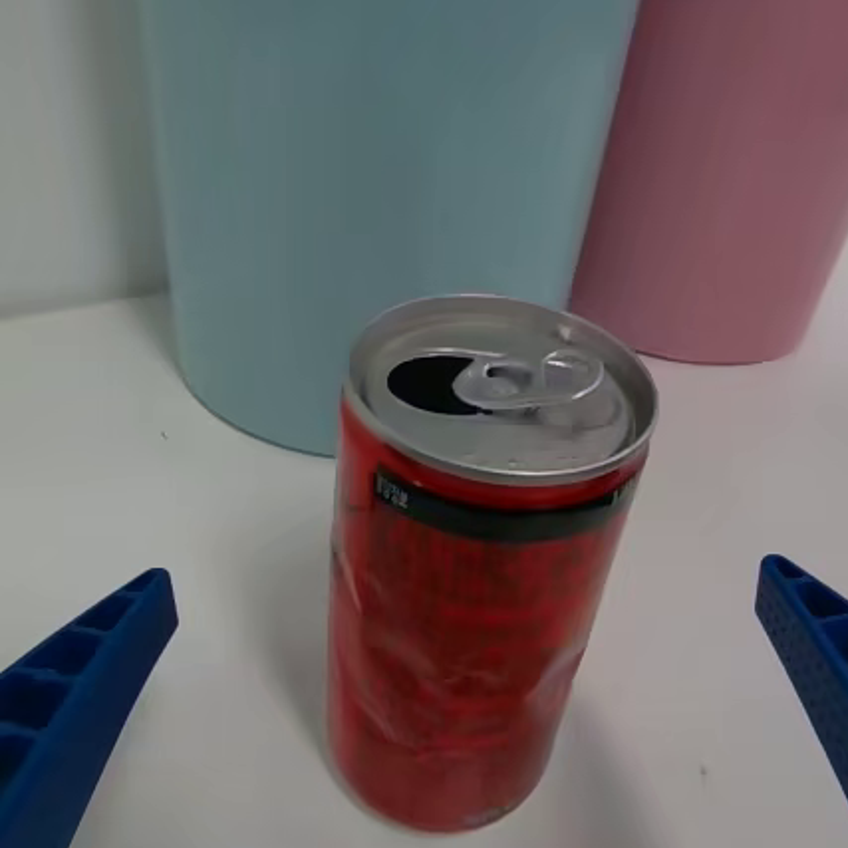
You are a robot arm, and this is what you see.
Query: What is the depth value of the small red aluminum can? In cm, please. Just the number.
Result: 12.0
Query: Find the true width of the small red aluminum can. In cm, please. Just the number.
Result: 4.8
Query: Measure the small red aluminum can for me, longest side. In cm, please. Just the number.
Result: 10.9
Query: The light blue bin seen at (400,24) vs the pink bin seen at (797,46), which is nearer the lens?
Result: light blue bin
